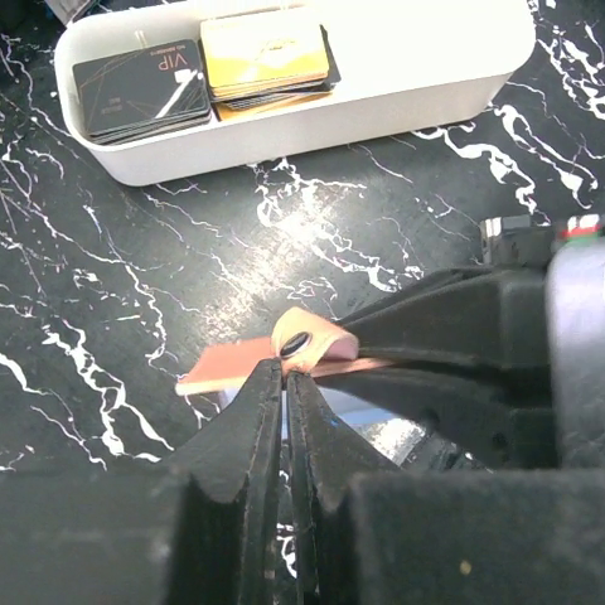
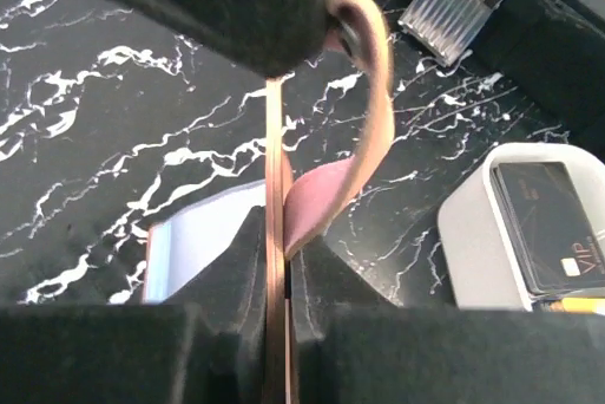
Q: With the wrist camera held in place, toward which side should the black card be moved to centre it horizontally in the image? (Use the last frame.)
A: left
